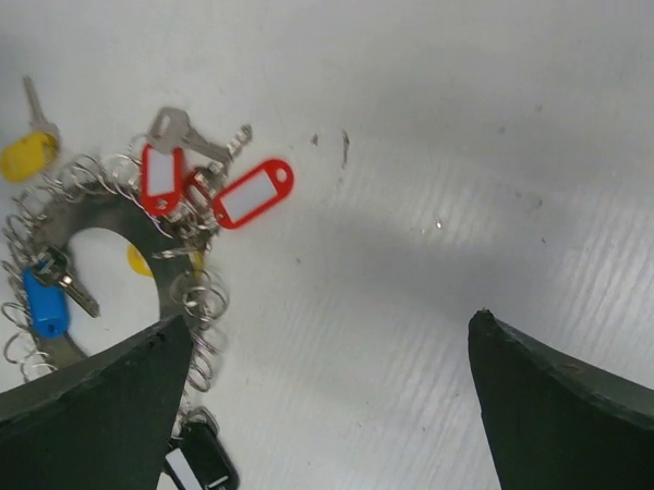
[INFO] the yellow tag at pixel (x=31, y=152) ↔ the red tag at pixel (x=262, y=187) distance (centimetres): 16
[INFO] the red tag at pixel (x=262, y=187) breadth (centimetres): 2
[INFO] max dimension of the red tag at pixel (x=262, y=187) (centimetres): 5
